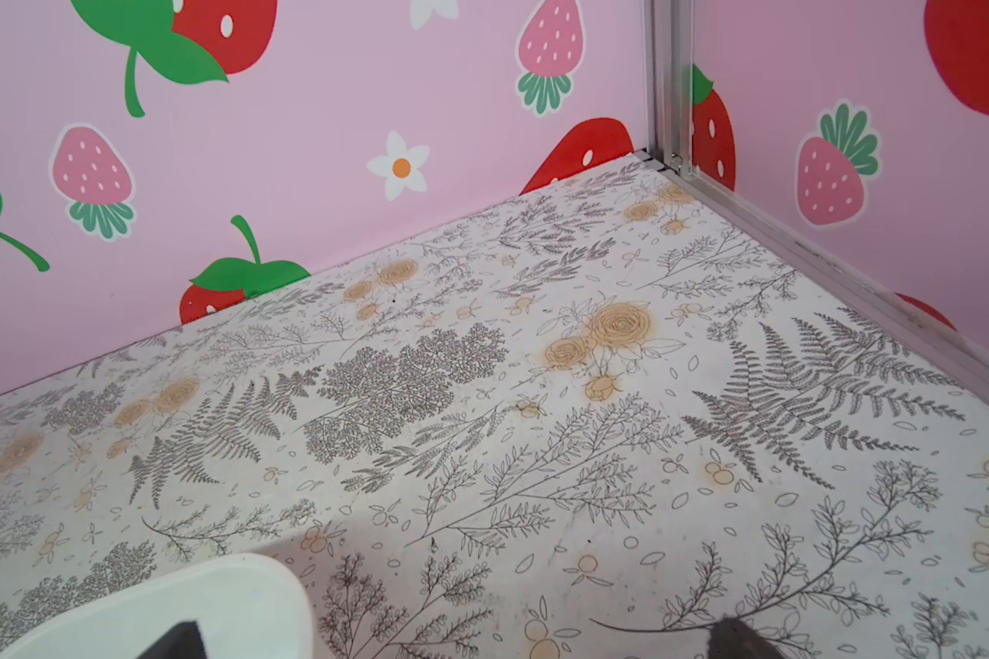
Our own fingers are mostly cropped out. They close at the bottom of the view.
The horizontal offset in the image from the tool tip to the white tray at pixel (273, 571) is 72 millimetres left.
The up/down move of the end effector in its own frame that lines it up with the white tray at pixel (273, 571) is 76 millimetres down.
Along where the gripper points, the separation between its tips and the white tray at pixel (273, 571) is 87 millimetres.
